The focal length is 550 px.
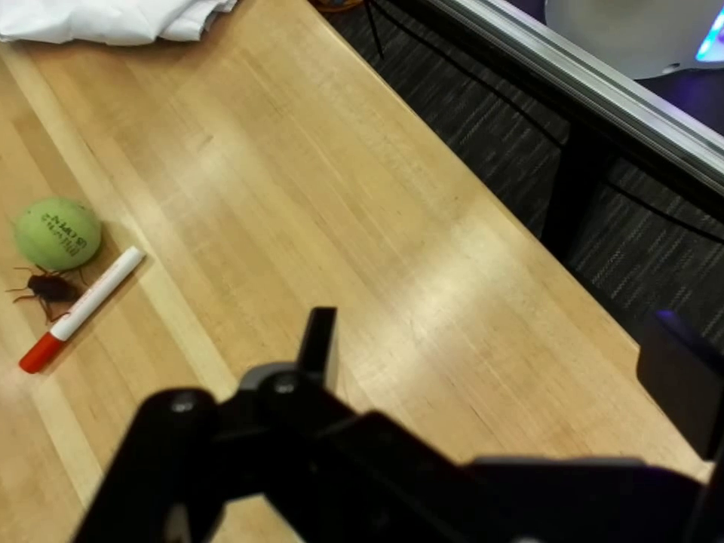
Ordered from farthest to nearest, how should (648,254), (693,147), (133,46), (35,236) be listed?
1. (648,254)
2. (133,46)
3. (35,236)
4. (693,147)

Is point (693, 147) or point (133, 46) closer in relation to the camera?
point (693, 147)

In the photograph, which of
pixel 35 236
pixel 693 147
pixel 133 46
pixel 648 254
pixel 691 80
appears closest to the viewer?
pixel 693 147

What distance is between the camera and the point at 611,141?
45.5 cm

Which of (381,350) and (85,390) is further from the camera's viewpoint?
(85,390)

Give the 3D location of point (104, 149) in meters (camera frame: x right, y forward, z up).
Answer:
(-0.250, 0.554, 0.119)

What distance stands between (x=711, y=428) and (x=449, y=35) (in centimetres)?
47.9

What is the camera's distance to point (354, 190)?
481mm

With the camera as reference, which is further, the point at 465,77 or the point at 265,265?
the point at 465,77

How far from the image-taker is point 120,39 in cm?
54.6

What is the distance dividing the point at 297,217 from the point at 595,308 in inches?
10.09

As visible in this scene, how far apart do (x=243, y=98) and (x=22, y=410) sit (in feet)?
1.11

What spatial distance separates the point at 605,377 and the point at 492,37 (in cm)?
30.2

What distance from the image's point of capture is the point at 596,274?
1.36m

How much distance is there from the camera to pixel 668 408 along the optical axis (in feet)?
0.46

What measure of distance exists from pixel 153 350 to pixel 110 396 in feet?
0.17

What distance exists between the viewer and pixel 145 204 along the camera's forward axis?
52.5 cm

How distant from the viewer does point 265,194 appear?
49.9cm

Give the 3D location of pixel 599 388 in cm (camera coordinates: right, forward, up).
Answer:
(17.2, 39.3, -8.5)

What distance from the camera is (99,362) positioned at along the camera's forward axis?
491 mm

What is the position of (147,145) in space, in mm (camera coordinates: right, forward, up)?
(-205, 543, 121)

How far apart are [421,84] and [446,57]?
0.10 metres

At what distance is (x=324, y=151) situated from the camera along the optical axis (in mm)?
498
